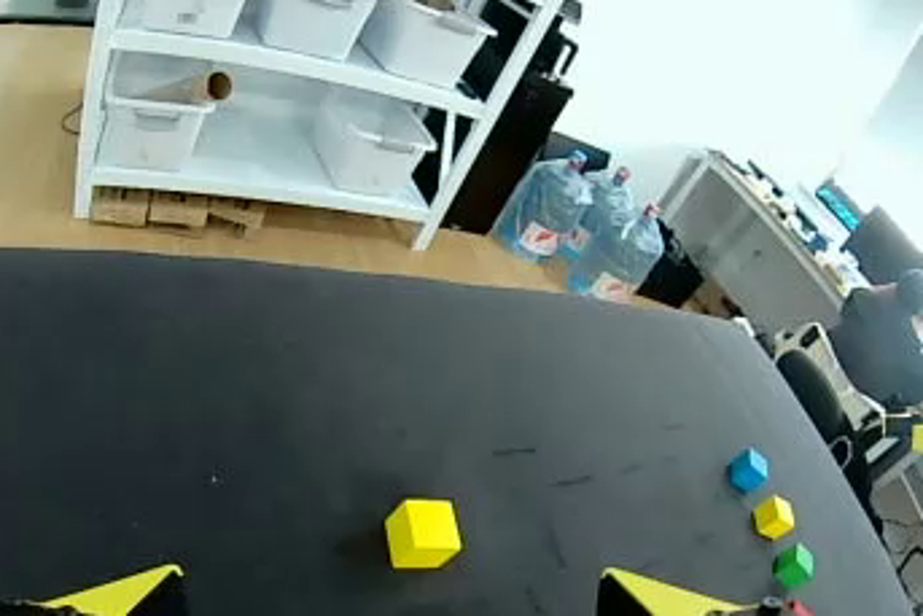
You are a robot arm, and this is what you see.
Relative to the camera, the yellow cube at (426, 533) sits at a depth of 298 mm.
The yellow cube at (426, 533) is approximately 40 mm in width.
